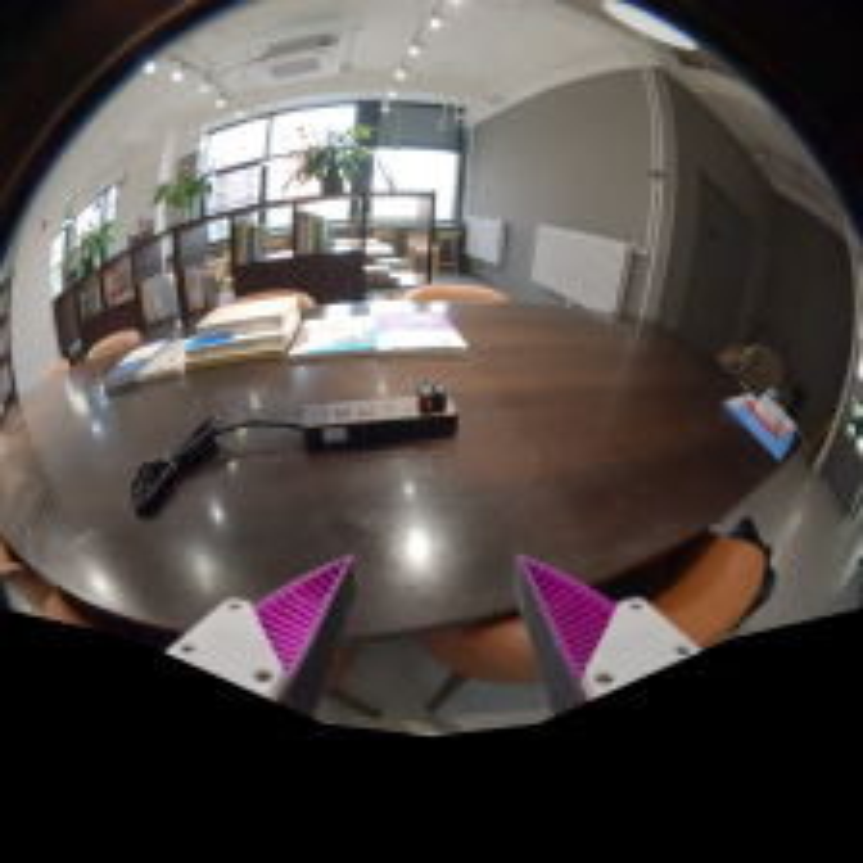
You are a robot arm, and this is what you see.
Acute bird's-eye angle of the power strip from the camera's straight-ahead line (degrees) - 74 degrees
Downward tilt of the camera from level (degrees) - 37 degrees
